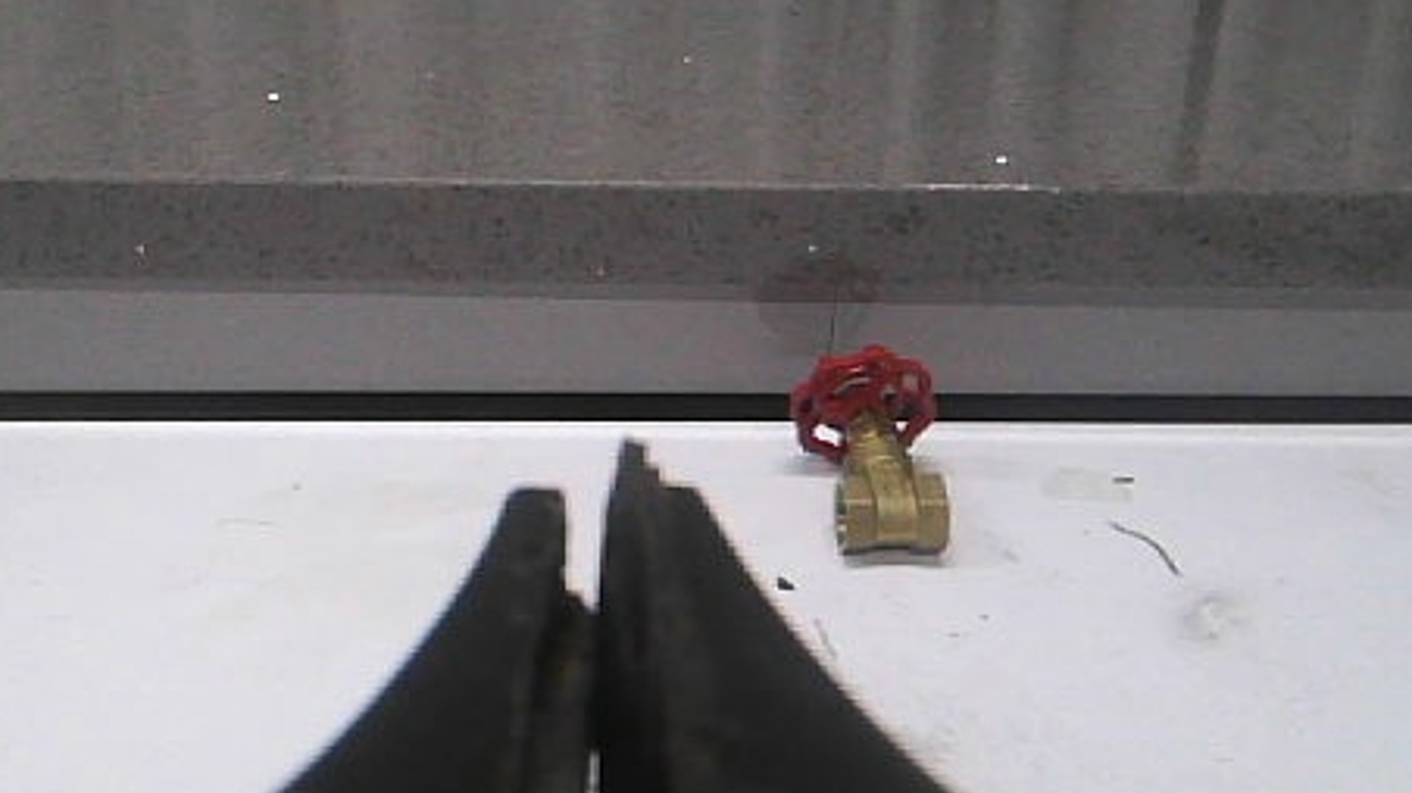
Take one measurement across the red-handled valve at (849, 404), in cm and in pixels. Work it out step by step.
Actual span ≈ 5.0 cm
Edges: (791, 416), (932, 388)
Span in the image = √((932 − 791)² + (416 − 388)²) = 144 px
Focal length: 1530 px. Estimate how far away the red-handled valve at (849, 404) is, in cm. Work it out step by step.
Distance from the camera = focal length × actual span ÷ span in the image = 1530 × 5.0 ÷ 144 = 53.1 cm
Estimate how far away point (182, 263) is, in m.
0.560
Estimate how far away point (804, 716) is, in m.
0.085
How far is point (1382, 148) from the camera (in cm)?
60.7
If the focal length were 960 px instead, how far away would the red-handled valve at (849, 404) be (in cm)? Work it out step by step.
Distance from the camera = focal length × actual span ÷ span in the image = 960 × 5.0 ÷ 144 = 33.3 cm
